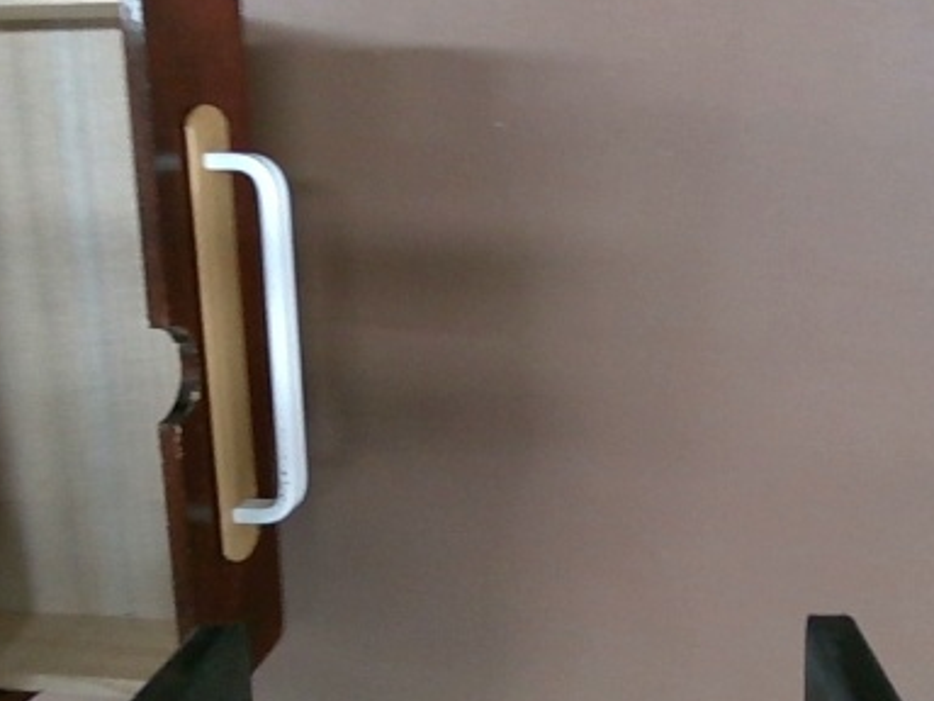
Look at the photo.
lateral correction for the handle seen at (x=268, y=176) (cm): 13 left
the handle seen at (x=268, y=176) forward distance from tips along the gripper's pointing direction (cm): 26
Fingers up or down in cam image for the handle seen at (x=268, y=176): up
